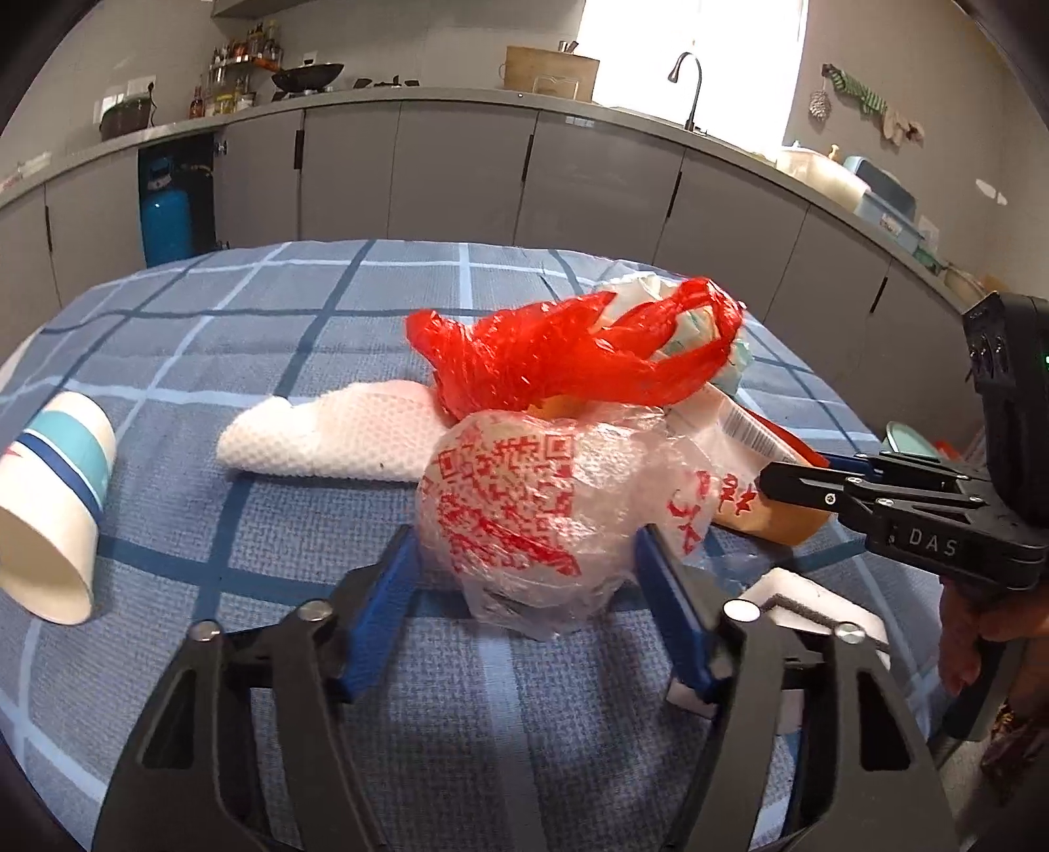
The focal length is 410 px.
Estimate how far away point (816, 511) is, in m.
0.158
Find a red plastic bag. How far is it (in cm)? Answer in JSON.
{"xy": [526, 356], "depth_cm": 14.9}
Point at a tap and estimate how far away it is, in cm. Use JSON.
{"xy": [690, 125], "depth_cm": 112.3}
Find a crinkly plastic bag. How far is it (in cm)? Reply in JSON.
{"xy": [533, 510], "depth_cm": 10.7}
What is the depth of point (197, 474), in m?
0.140
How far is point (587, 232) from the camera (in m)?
1.094
